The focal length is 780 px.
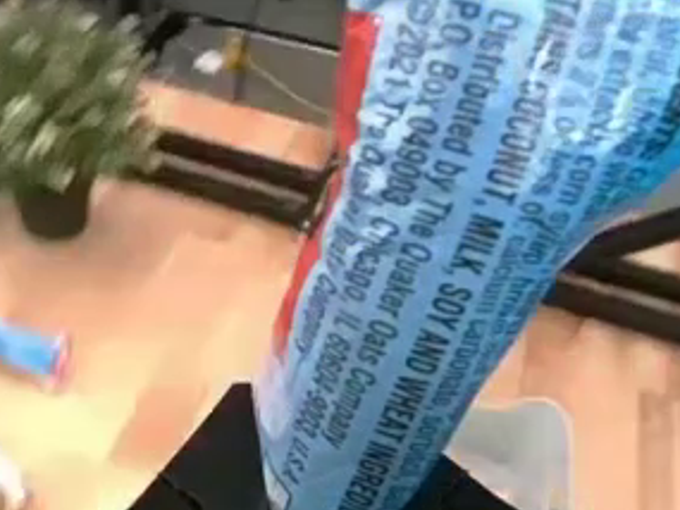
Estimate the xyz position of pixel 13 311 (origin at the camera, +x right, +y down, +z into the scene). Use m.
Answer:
(-0.286, 0.049, 0.638)

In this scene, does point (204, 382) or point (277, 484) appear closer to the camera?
point (277, 484)

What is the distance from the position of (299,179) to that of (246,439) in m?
0.748

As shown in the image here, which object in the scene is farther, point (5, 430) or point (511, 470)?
point (511, 470)

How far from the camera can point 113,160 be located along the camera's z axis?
61.6 cm

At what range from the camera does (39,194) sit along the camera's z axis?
0.635 metres

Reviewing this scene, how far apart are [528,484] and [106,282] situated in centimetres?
38.7

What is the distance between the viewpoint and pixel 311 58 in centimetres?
290.8

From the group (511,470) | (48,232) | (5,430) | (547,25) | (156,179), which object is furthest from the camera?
(156,179)

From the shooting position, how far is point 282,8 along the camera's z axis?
3148 mm

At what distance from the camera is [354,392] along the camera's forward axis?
0.068 metres

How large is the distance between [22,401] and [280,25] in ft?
8.751

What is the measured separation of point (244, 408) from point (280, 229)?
0.695 meters

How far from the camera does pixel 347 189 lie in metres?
0.064

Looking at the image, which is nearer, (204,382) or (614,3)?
(614,3)

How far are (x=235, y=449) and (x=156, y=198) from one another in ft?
2.399

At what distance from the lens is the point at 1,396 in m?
0.573

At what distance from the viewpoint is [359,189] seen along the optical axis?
0.207ft

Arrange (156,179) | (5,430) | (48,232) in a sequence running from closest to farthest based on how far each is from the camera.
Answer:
(5,430) < (48,232) < (156,179)

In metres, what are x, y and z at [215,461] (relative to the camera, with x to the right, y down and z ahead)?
(-0.012, 0.021, 0.076)

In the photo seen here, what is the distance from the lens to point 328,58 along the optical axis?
2.926m

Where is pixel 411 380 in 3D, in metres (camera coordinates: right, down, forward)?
(0.006, 0.011, 0.067)

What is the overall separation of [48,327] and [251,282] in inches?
7.56
